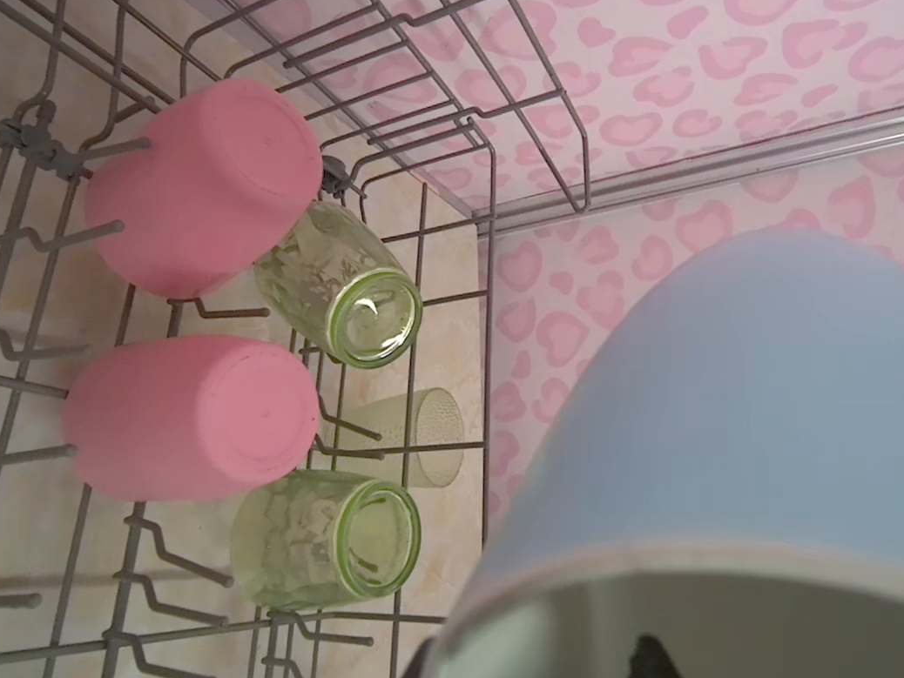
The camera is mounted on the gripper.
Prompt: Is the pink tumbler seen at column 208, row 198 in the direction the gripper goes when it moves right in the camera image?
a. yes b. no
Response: b

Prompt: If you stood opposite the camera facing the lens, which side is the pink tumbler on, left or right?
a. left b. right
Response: b

